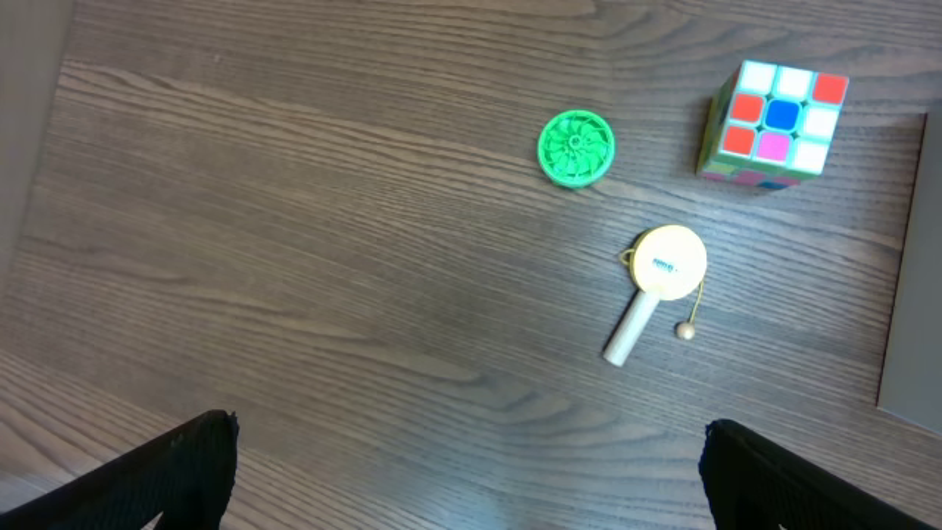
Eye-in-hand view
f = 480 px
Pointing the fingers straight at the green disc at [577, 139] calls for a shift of 2.8 inches to the right and 0.3 inches up.
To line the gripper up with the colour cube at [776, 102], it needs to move 6.8 inches to the right.
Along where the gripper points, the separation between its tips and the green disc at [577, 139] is 10.1 inches.
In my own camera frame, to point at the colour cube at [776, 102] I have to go up.
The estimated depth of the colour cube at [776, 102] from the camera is 10.5 inches.
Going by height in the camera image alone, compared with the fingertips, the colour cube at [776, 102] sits higher.
